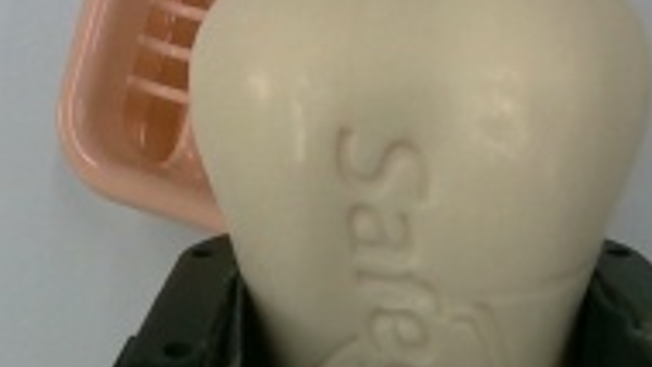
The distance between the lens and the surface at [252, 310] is 8.9 centimetres.
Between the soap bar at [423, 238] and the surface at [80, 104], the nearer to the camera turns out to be the soap bar at [423, 238].
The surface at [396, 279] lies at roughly 7.9 centimetres from the camera.
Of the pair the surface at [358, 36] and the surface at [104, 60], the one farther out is the surface at [104, 60].
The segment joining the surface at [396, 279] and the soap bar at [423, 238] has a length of 0.6 centimetres.
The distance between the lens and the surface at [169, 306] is 8.4 centimetres.
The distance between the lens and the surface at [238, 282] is 9.1 centimetres.
